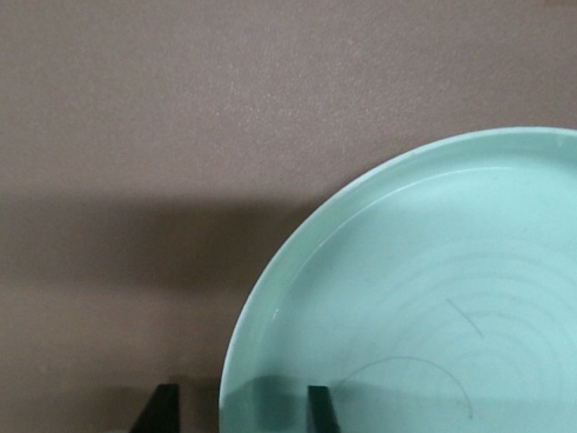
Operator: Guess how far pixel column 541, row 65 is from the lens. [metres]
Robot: about 0.150 metres
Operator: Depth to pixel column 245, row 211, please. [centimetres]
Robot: about 15.0 centimetres
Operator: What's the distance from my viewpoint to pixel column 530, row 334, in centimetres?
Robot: about 15.8 centimetres
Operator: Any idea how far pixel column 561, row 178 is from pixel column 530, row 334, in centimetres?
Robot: about 5.4 centimetres
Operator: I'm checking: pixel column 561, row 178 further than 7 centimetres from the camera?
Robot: yes
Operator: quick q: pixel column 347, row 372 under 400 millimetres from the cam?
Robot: yes
